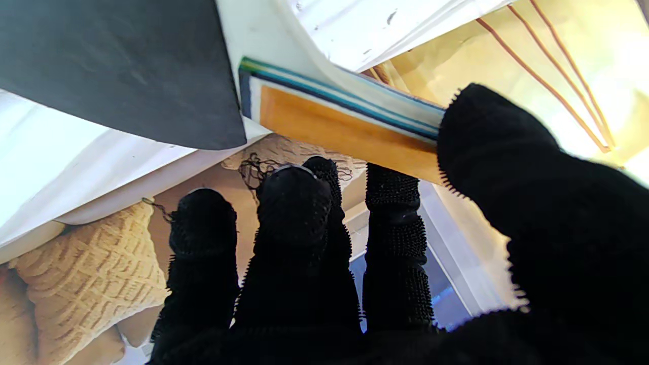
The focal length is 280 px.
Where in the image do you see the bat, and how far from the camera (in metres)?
(334, 122), 0.092 metres

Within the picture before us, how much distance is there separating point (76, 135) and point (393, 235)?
0.853 feet

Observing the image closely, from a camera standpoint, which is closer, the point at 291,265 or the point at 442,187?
the point at 291,265

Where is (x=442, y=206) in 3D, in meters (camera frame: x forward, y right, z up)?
(0.504, 0.217, -0.043)

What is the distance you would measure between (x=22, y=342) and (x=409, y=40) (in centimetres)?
75.8

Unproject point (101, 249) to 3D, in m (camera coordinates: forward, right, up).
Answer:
(0.457, -0.369, -0.111)

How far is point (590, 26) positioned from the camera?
0.603 m

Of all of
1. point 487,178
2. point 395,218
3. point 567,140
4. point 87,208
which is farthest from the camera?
point 567,140

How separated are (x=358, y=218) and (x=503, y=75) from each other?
0.422 m

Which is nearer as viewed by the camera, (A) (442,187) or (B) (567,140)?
(A) (442,187)

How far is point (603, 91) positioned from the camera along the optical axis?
57.5 cm

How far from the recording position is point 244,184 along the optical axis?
1.608 feet

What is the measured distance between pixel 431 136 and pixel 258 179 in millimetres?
423

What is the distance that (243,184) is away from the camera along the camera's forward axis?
1.608 feet

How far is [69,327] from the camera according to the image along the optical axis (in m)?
0.434

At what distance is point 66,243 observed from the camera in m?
0.454

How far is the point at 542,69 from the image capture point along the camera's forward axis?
57.2 cm

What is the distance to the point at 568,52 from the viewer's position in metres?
0.586
